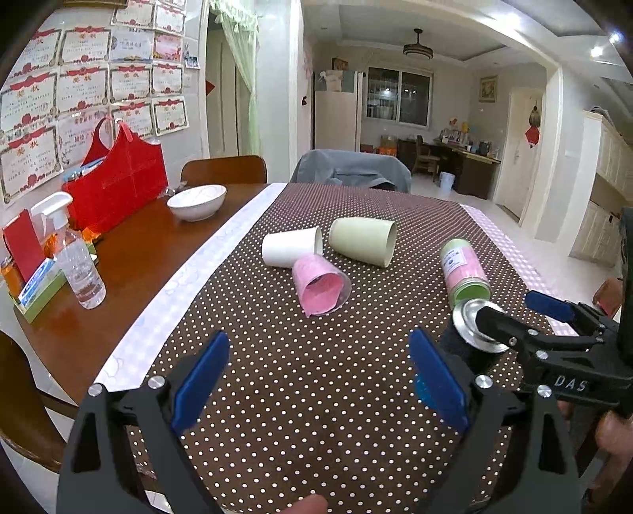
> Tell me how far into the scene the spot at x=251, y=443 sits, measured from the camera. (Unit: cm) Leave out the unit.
17.6
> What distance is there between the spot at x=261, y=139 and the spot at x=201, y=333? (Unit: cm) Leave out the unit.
232.2
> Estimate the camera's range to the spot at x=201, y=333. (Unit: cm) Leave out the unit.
28.3
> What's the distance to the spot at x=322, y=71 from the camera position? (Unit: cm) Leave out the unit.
286.9
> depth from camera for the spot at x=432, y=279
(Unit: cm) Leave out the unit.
38.7
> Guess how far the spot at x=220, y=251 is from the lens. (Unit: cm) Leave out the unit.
44.6
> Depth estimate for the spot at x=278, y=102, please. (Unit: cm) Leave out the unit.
194.4
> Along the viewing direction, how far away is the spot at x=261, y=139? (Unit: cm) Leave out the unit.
214.2
